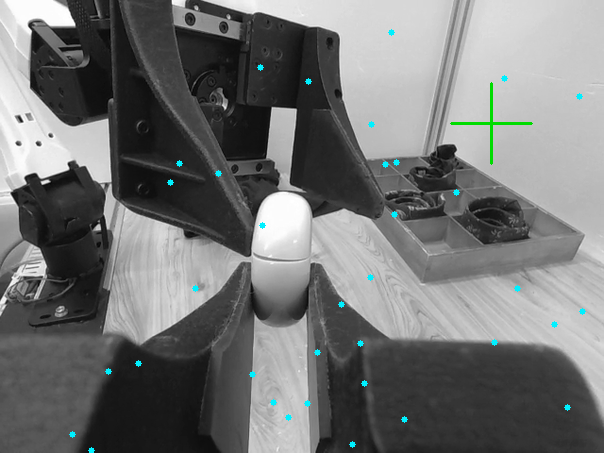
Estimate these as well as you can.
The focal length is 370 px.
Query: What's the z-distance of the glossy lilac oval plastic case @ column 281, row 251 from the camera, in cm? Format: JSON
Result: {"answer_cm": 11.7}
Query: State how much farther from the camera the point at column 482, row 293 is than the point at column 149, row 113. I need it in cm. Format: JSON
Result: {"answer_cm": 32.6}
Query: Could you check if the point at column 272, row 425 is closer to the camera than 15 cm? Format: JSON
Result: {"answer": false}
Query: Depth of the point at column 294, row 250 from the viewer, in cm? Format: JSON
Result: {"answer_cm": 11.8}
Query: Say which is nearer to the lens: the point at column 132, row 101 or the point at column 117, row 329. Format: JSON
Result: {"answer": "point at column 132, row 101"}
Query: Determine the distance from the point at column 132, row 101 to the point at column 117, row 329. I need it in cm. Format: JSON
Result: {"answer_cm": 34.4}
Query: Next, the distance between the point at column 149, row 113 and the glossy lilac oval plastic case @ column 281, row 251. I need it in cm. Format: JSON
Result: {"answer_cm": 10.3}
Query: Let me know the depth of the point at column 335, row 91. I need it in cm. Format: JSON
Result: {"answer_cm": 22.8}
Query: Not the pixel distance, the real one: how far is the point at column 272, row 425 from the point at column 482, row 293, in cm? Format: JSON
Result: {"answer_cm": 33.2}
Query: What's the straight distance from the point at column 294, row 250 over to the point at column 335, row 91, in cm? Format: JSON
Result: {"answer_cm": 14.4}
